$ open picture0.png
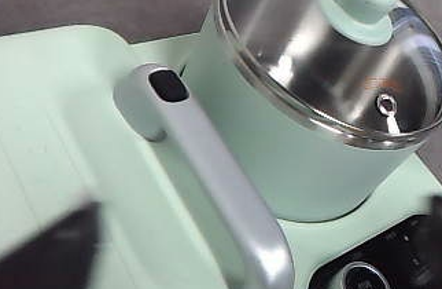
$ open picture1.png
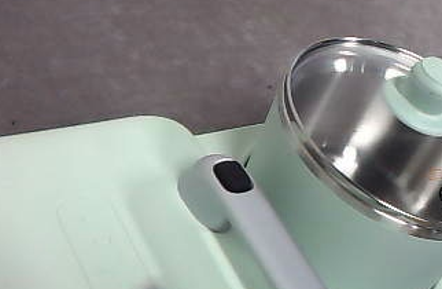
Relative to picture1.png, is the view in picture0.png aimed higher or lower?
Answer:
lower
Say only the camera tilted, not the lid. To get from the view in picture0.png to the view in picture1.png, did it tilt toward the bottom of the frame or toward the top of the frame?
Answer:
toward the top of the frame
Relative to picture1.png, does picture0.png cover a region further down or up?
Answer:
down
